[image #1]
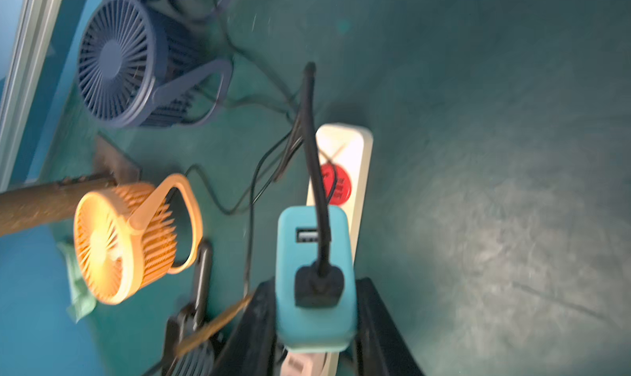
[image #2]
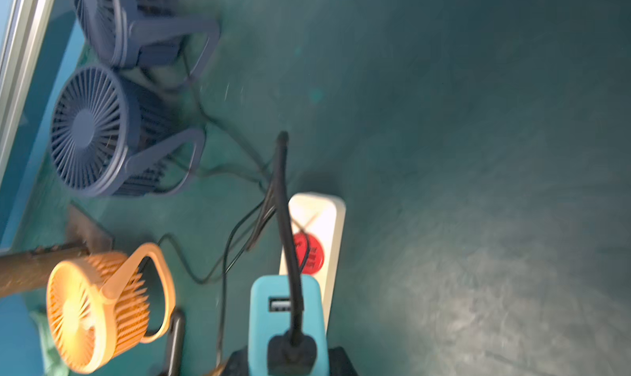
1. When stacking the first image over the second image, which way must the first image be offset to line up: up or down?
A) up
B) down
B) down
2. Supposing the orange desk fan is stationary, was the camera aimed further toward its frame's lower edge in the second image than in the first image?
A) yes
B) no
B) no
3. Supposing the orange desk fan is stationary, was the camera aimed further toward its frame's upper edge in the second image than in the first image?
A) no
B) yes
B) yes
